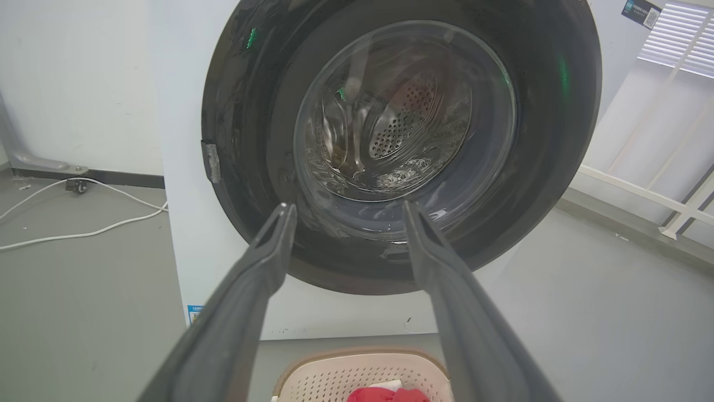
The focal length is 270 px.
Input: Is pixel (152, 258) farther from the camera than pixel (290, 177), or is it the other way around?
Output: pixel (152, 258)
Input: What is the depth separation between pixel (359, 67) and pixel (106, 236), the farther of the two?
Output: 43.7 cm
Input: From this vantage point, how far off is pixel (454, 178)?
Output: 46.0 cm
Input: For this image, determine the depth of pixel (324, 248).
Output: 42.1 cm
Input: distance from camera to pixel (321, 276)?
Output: 43.6 cm
